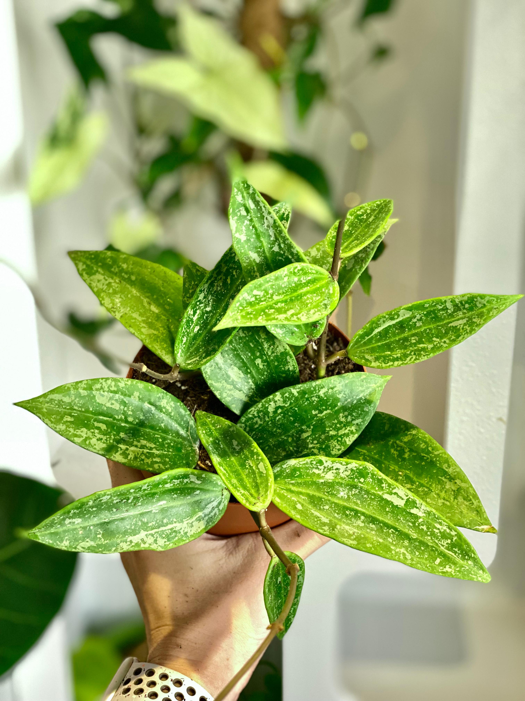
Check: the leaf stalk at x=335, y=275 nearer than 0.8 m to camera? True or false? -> true
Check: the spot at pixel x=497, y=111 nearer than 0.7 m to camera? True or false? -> true
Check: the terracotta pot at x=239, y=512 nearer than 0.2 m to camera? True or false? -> false
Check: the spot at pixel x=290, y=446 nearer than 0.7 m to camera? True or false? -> true
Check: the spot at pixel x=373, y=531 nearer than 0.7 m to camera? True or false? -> true
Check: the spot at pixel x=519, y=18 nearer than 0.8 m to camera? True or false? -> true
